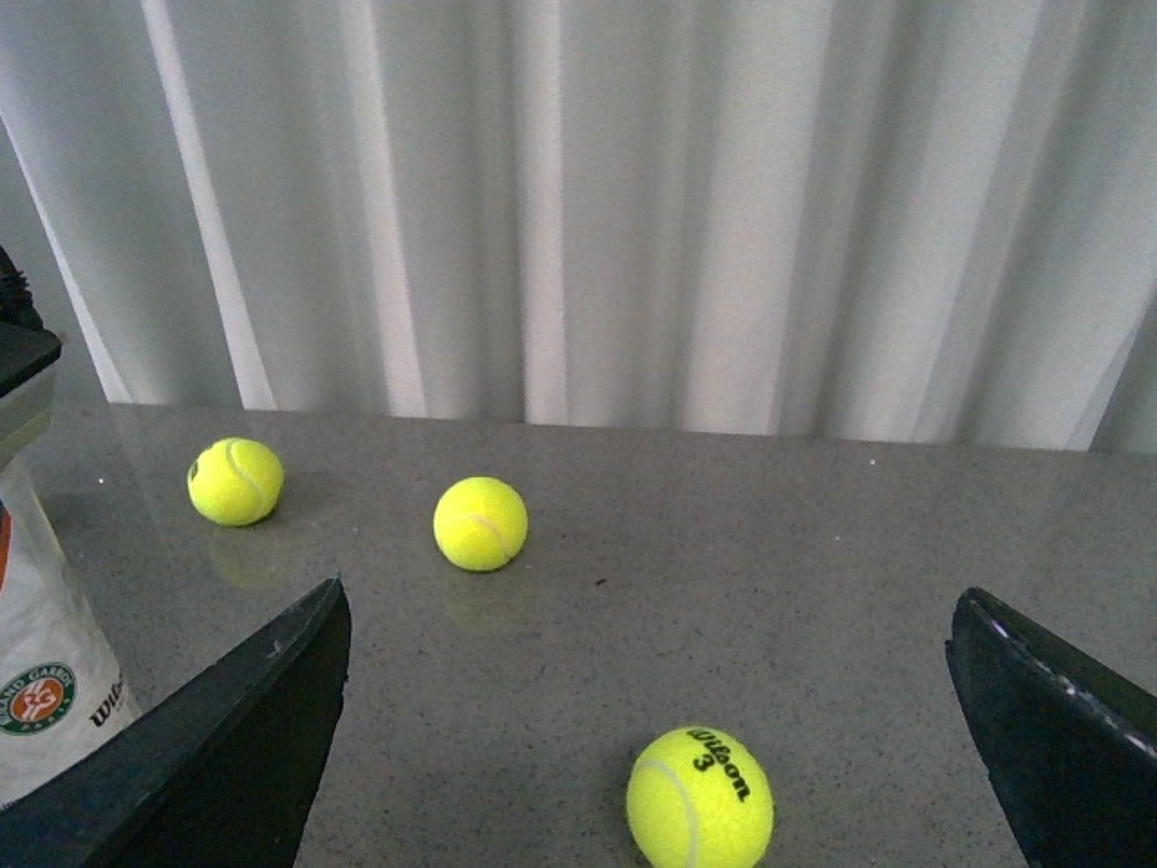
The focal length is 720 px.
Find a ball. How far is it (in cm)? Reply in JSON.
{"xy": [700, 809], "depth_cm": 31.4}
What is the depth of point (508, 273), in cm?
67.6
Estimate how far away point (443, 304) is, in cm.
67.9
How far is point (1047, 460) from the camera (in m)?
0.690
